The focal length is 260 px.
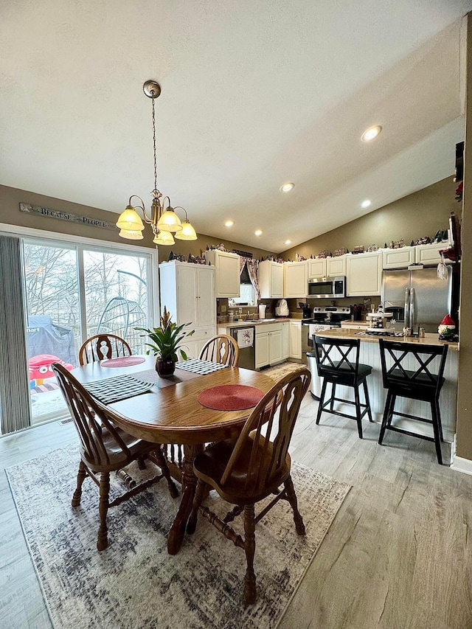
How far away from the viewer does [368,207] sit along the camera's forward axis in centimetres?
489

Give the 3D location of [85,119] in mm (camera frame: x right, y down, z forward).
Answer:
(-1207, -1564, 2080)

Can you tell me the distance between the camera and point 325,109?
7.90ft

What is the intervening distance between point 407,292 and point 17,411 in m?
5.20

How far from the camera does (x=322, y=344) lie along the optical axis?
2744mm

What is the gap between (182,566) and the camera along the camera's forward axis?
1.33m

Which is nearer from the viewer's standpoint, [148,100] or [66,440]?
[148,100]

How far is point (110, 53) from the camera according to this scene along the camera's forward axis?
1672 millimetres

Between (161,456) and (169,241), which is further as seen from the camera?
(169,241)

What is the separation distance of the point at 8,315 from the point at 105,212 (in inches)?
63.7

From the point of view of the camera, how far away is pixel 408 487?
1.86 metres

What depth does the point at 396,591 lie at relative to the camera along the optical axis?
1.20m

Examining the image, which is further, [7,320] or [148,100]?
[7,320]

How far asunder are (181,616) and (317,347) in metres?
2.30

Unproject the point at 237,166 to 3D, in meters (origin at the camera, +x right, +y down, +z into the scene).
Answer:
(0.02, -1.70, 2.99)

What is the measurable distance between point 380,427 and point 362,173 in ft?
11.0

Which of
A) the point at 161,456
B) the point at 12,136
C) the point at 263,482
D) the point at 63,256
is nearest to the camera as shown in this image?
the point at 263,482

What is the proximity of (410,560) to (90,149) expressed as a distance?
3719 mm

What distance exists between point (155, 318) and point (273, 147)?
8.85 feet

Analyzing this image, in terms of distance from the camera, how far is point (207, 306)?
165 inches

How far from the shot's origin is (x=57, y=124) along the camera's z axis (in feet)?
6.88

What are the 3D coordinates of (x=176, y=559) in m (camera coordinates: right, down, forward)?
(-0.31, 1.29, 1.37)

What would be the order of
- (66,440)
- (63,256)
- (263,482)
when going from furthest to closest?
(63,256), (66,440), (263,482)
